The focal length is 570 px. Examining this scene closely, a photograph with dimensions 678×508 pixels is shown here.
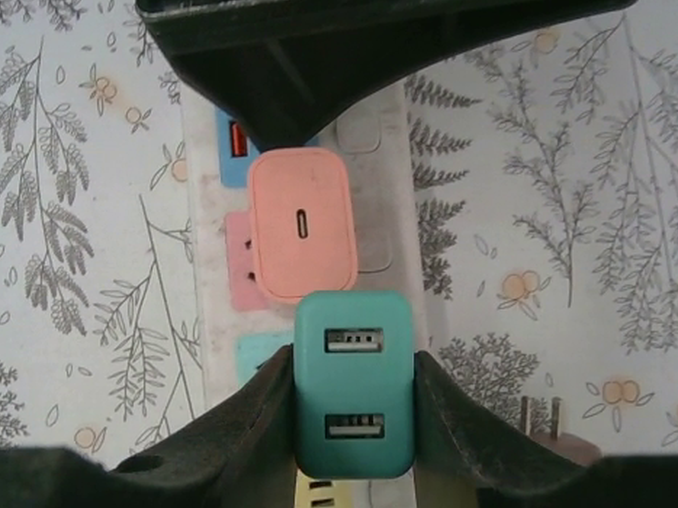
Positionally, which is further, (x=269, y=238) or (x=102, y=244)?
(x=102, y=244)

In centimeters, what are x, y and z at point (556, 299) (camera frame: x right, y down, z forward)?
(9.1, 1.9, 23.4)

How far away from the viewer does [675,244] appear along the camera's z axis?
0.790 ft

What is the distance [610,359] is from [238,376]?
0.154 m

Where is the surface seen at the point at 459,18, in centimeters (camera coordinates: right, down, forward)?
(2.6, -5.1, 12.7)

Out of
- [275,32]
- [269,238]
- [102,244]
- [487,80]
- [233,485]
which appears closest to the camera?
[233,485]

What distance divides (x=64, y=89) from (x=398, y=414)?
7.32 inches

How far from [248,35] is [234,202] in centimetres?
8.6

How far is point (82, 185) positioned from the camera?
0.728 ft

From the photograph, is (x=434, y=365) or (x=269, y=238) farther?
(x=269, y=238)

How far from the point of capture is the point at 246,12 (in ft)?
0.364

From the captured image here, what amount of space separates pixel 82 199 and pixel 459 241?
148mm

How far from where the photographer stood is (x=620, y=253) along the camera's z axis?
9.37 inches

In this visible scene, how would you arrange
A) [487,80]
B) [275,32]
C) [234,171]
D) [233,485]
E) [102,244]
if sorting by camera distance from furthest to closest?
[487,80], [102,244], [234,171], [275,32], [233,485]

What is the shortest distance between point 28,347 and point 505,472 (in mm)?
198

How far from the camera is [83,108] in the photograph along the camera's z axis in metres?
0.225

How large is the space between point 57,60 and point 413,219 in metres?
0.150

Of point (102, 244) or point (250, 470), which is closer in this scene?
point (250, 470)

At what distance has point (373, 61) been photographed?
149mm

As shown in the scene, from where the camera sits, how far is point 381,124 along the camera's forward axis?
20.2 centimetres

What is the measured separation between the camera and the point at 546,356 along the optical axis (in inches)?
9.08

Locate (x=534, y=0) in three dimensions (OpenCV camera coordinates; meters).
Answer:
(0.040, -0.051, 0.116)

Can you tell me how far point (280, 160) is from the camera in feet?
0.513
